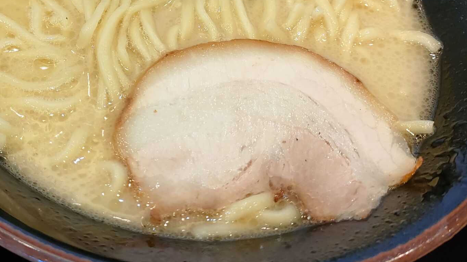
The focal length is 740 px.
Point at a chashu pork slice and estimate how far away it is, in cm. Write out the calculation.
Position in the image: (259, 131)
Opposite edges: (120, 118), (419, 160)
Size in the image = sqrt((419 - 120)^2 + (160 - 118)^2) = 302 px
Actual size ≈ 9.3 cm
Distance = focal length * actual size / size in the image = 740 * 9.3 / 302 = 22.8 cm
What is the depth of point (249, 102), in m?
0.23
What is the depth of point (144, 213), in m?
0.22
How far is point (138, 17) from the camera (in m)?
0.27
